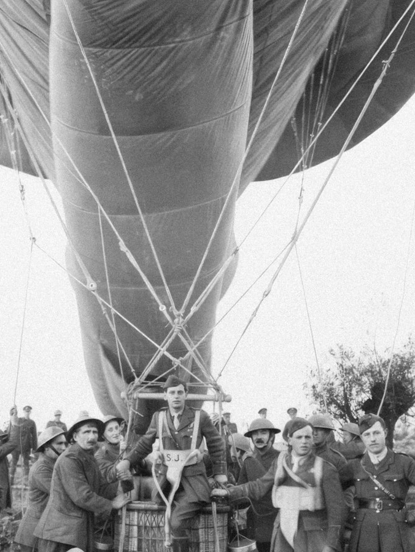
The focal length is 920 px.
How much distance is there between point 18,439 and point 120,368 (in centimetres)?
353

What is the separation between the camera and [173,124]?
27.4 feet

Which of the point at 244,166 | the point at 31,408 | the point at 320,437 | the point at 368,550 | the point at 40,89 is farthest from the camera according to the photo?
the point at 31,408

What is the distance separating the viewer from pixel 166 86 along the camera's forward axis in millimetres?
8102

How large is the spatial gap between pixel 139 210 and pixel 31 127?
98.5 inches

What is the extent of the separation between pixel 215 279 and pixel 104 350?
4034 millimetres

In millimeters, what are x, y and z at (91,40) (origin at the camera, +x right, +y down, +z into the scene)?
(-998, -2023, 7891)

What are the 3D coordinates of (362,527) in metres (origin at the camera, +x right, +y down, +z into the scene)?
(1.02, 1.65, 6.11)

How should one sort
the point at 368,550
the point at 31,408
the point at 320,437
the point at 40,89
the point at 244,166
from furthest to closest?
the point at 31,408
the point at 244,166
the point at 40,89
the point at 320,437
the point at 368,550

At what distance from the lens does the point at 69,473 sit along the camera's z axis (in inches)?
256

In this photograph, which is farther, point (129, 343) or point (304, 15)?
point (129, 343)

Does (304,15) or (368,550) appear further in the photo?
(304,15)

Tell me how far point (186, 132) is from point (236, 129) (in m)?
0.65

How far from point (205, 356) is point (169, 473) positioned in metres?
5.17

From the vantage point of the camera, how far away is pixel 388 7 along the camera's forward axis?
39.3 ft

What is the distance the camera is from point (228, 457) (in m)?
8.34

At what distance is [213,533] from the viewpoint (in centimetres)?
650

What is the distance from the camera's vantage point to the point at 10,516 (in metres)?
13.6

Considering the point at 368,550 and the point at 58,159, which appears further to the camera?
the point at 58,159

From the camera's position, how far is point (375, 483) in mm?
6240

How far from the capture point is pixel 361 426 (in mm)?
6471

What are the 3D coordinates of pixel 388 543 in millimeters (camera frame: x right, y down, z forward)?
(1162, 1718, 5989)

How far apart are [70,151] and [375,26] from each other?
511 centimetres
